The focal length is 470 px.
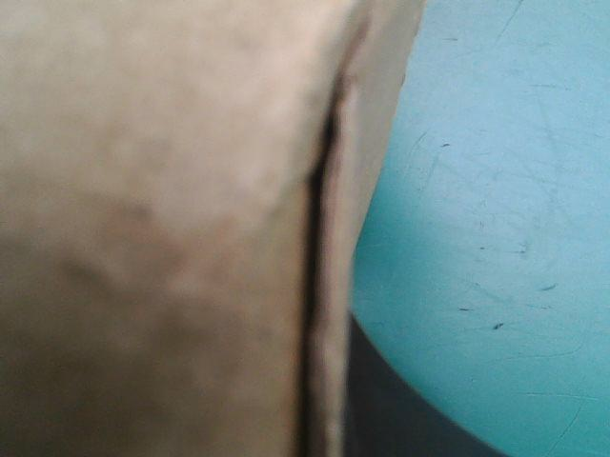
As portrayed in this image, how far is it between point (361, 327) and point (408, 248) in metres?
0.052

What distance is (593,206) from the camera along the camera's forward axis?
0.796 ft

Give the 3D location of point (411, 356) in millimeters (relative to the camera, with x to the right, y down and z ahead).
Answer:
(59, 83, 262)

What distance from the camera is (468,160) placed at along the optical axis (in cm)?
25.1

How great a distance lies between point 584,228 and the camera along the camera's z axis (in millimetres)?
244

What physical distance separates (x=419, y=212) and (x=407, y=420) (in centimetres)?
19.6

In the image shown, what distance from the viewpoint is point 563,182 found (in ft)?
0.801

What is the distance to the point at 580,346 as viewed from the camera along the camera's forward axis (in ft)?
0.811

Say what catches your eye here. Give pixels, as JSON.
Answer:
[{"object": "board", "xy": [162, 219]}]

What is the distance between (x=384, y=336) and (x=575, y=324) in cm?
9.8

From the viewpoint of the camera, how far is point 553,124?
24.4cm

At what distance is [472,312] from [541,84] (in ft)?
0.409

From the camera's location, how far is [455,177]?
0.830ft

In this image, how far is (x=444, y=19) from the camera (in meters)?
0.250

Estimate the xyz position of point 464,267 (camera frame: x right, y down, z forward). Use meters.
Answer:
(0.087, 0.033, 0.255)
